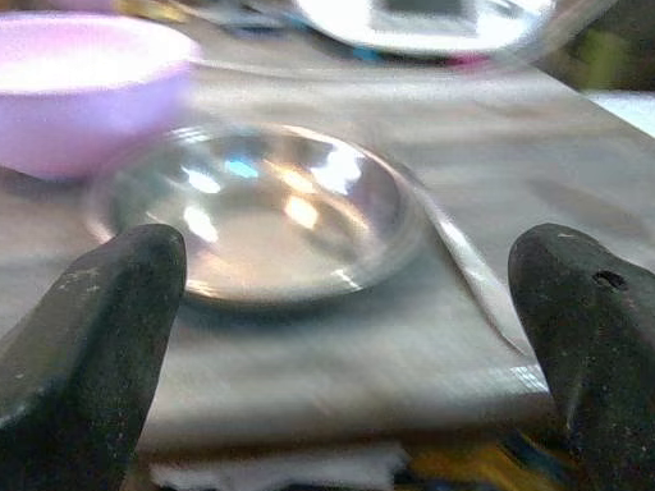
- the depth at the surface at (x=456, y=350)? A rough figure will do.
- That's 21 cm.
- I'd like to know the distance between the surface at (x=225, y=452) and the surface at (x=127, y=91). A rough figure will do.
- Roughly 16 cm.
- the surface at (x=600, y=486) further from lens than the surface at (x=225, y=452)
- no
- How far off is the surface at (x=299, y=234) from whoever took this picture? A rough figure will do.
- I'd estimate 25 cm.
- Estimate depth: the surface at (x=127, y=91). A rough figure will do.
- Roughly 24 cm from the viewpoint.
